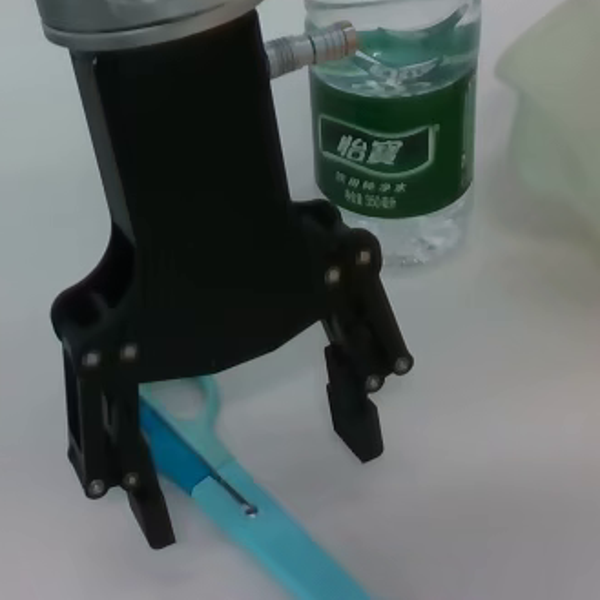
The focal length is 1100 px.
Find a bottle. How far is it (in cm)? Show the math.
Location: (394, 106)
Endpoints: (312, 105), (475, 95)
Apparent size = √((475 − 312)² + (105 − 95)²) = 163 px
Physical size ≈ 5.6 cm
Distance = focal length × physical size / apparent size = 1100 × 5.6 / 163 = 37.8 cm
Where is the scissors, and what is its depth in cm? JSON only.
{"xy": [192, 455], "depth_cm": 35.6}
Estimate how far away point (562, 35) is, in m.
0.448
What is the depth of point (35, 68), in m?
0.589
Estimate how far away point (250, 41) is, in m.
0.247
